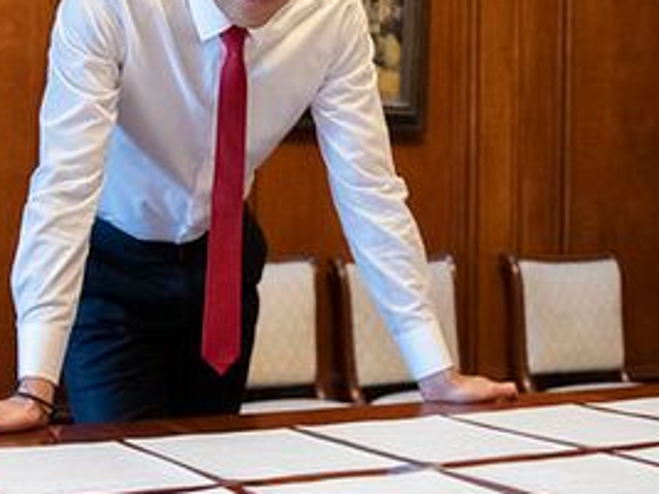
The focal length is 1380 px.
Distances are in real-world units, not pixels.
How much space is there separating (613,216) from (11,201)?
2.20 m

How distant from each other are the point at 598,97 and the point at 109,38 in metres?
2.94

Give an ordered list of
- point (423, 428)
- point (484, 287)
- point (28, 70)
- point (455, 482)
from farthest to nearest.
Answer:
point (484, 287) → point (28, 70) → point (423, 428) → point (455, 482)

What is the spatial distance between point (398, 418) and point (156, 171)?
2.69ft

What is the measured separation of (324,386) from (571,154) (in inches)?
51.7

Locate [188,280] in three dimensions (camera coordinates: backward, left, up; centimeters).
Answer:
(-245, 25, -6)

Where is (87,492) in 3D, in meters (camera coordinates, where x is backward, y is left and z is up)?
(-1.35, 0.23, -0.24)

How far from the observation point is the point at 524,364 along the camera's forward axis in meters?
4.63

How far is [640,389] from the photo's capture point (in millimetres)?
2282

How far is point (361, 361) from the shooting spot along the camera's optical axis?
425 centimetres

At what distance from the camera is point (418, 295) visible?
2470 millimetres

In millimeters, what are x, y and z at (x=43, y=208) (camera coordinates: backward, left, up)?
(-2162, 447, 60)

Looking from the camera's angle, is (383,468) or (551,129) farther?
(551,129)

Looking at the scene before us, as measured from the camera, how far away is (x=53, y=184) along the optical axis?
2.17m

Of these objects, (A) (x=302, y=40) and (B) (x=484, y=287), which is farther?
(B) (x=484, y=287)

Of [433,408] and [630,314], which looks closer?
[433,408]

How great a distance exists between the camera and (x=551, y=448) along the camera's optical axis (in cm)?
163

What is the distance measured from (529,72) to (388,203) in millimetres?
2383

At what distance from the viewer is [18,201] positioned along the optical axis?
13.0 ft

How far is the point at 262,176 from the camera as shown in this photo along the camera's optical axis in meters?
4.31

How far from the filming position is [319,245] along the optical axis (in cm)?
441

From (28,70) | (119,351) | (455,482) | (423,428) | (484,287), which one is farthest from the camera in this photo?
(484,287)

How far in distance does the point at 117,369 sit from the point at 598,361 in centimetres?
252
